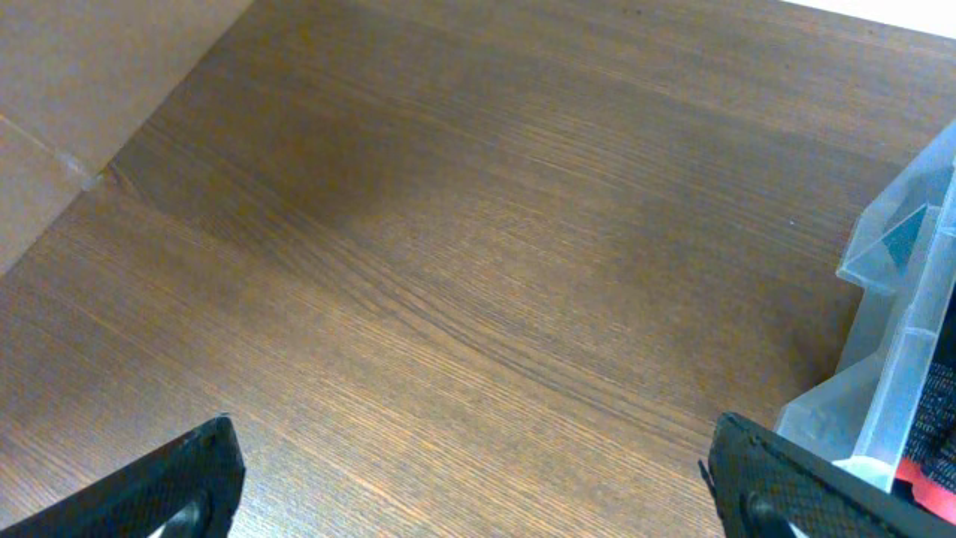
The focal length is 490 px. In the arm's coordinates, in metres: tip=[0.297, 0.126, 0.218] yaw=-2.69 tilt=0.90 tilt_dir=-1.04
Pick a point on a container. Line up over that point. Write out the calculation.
Container: pixel (822, 416)
Going straight down, the gripper lands at: (512, 479)
Offset right in the picture ≈ 0.168 m
Offset up in the picture ≈ 0.030 m
Picture right, in the arm's axes = (cos(yaw), sin(yaw)) = (cos(-2.69), sin(-2.69)) = (-0.900, -0.436)
Picture up, in the arm's axes = (-sin(yaw), cos(yaw)) = (0.436, -0.900)
Move = offset right × picture right + offset up × picture up = 0.168 × (-0.900, -0.436) + 0.030 × (0.436, -0.900) = (-0.138, -0.100) m
New position = tip + move = (0.297, 0.126) + (-0.138, -0.100) = (0.159, 0.026) m
Length of the move = √((-0.138)² + (-0.100)²) = 0.170 m
Lined up already (within 0.02 m)? 0.170 ≥ 0.02, so no
